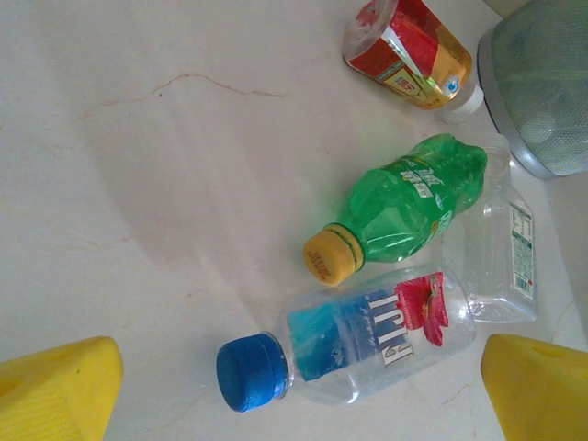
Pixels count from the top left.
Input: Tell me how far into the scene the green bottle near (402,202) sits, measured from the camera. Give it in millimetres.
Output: 211 millimetres.
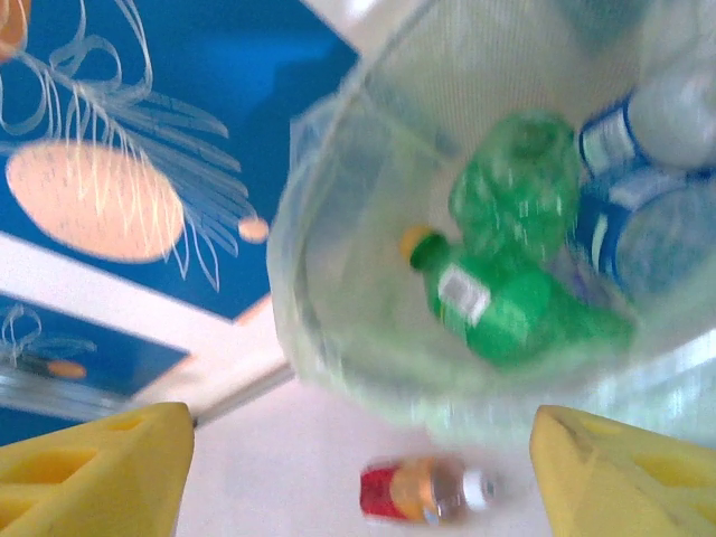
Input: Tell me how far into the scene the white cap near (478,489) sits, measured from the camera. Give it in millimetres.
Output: 363 millimetres.
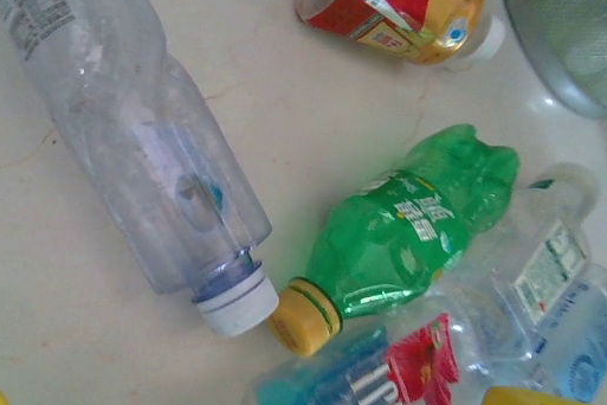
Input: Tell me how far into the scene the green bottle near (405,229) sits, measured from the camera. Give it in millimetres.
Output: 206 millimetres.
